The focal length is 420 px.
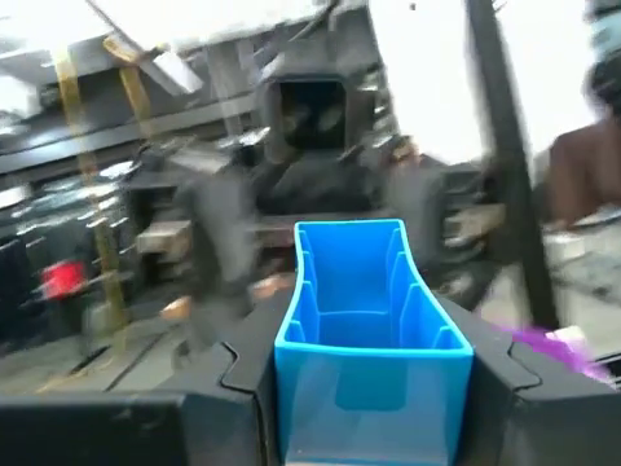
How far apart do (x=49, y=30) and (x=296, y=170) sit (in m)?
4.72

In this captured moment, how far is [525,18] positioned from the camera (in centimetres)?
360.0

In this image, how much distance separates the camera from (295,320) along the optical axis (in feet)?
0.29

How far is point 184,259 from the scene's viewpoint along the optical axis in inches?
7.96

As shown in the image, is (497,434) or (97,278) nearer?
(497,434)

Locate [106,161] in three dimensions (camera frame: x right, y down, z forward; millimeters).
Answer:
(-2195, -773, 4544)

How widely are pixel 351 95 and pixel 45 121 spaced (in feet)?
17.25

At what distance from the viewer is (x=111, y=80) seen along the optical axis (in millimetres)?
4528

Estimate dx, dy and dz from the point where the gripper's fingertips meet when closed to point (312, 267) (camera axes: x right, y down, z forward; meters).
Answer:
(-0.012, -0.010, 0.012)

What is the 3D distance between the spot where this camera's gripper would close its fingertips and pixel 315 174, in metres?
0.12

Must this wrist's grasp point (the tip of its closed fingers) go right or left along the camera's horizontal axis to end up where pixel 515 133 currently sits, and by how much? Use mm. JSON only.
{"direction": "right", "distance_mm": 211}

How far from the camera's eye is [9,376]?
14.038 feet

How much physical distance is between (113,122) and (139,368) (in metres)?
2.60

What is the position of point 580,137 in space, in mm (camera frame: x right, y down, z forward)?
(1783, -628, 2715)

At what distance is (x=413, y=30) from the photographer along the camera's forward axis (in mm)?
3439

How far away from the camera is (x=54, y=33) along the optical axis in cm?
391.9

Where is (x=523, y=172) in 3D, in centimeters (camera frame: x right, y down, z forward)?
(23.3, -6.6, 45.1)

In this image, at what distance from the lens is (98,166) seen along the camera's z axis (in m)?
4.55

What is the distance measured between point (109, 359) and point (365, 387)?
190.64 inches

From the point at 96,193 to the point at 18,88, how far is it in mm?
1269

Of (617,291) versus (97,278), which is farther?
(97,278)

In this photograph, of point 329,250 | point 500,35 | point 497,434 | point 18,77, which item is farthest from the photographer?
point 18,77

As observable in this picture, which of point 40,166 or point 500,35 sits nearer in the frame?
point 500,35

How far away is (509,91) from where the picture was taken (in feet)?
1.47

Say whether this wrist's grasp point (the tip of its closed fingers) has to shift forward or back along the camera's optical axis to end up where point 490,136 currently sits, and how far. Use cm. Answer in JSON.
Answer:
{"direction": "forward", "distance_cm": 34.7}

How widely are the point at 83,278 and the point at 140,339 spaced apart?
86.6 centimetres

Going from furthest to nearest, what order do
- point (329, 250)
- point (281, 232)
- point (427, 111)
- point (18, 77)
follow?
point (18, 77), point (427, 111), point (281, 232), point (329, 250)
